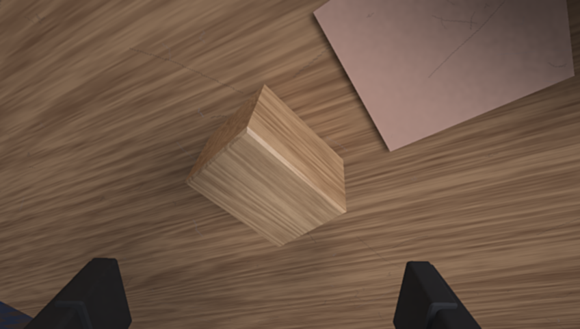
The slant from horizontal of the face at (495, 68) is 0°.
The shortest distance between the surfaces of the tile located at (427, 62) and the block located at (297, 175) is 0.8 inches.
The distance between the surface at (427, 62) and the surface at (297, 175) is 2.3 inches.
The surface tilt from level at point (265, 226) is 0°.
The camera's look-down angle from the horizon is 51°.
